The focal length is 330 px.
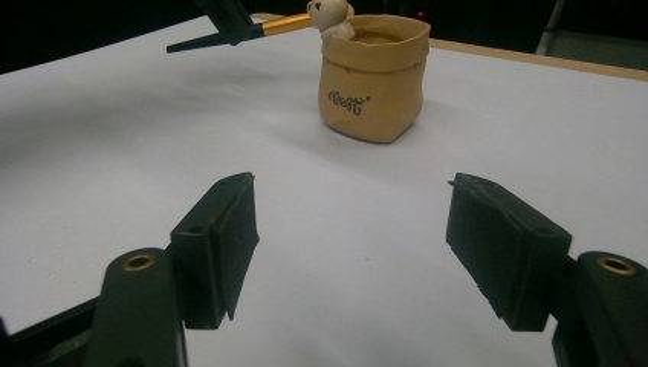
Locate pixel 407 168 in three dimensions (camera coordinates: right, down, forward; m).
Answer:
(0.059, -0.010, 0.236)

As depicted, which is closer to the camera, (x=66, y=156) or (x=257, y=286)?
(x=257, y=286)

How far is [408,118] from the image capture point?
10.10 inches

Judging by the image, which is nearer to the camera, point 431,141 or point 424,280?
point 424,280

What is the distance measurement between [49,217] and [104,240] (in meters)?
0.053

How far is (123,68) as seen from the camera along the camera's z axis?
0.433 meters

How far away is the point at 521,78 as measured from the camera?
0.338m

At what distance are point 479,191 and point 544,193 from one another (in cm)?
15.5

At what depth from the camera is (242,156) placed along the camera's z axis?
26.0cm

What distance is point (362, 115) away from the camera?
0.804 feet

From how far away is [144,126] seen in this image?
1.015 ft

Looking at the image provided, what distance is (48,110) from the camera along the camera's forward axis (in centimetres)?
34.6

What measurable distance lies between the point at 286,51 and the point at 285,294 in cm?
36.6

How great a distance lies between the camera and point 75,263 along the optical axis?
188 millimetres

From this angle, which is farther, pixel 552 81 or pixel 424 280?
pixel 552 81

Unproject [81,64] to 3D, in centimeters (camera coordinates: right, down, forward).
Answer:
(-33.2, -16.2, 45.2)

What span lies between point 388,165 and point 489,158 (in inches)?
2.89

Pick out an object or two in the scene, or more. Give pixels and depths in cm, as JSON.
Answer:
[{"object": "pot", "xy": [372, 84], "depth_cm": 23.0}]
